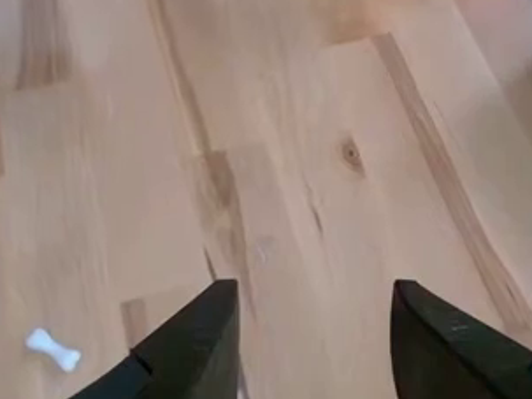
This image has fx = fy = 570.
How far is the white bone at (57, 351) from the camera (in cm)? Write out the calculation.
Actual size ≈ 2.5 cm
Edge pixels: (31, 335), (77, 364)
Size in pixels = √((77 − 31)² + (364 − 335)²) = 54 px
Depth = focal length × actual size / size in pixels = 570 × 2.5 / 54 = 26.4 cm
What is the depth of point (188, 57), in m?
0.31
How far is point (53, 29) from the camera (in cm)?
31.9
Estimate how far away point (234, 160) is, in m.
0.29
